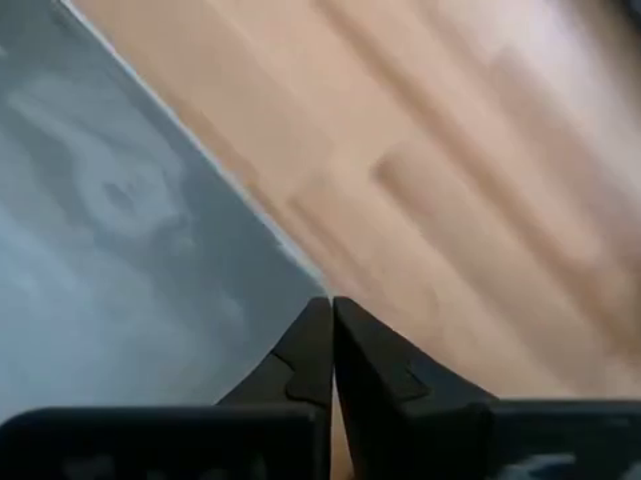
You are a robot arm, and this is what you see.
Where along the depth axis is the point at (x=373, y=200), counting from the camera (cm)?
25.8 cm
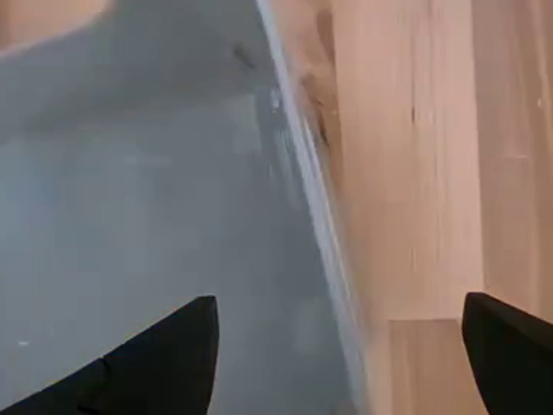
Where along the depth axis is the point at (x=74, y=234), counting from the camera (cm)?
18.9 cm
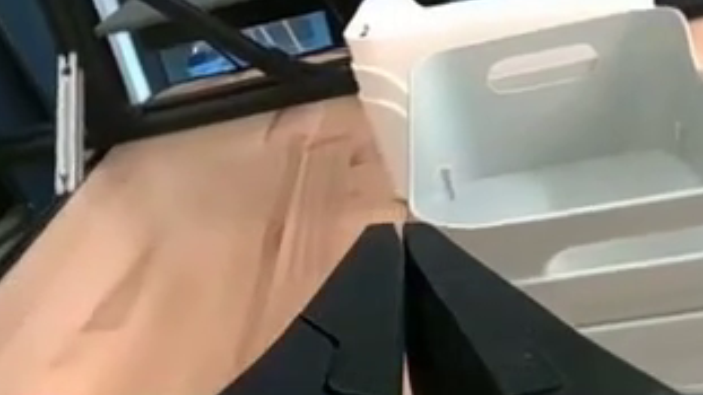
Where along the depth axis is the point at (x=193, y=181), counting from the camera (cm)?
65.8 cm
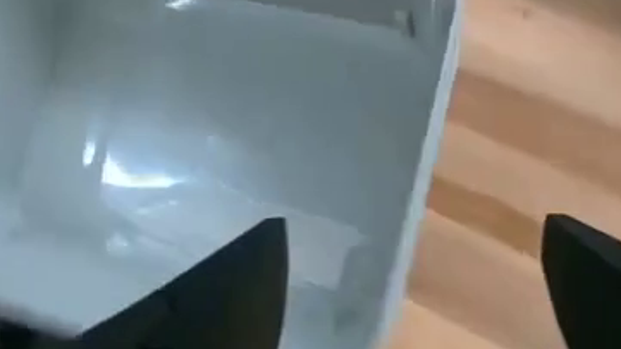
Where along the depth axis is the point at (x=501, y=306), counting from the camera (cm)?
25.5 cm
